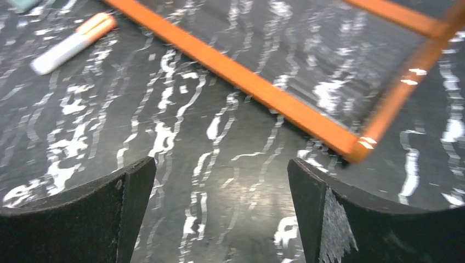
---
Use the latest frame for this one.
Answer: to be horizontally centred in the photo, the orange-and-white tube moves right.
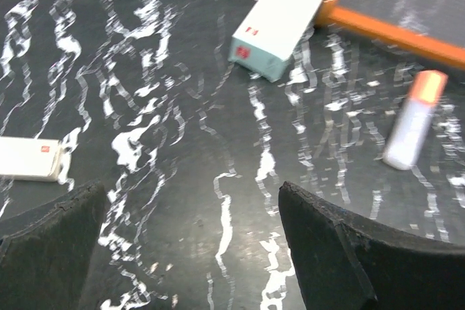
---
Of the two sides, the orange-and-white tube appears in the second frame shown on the right.
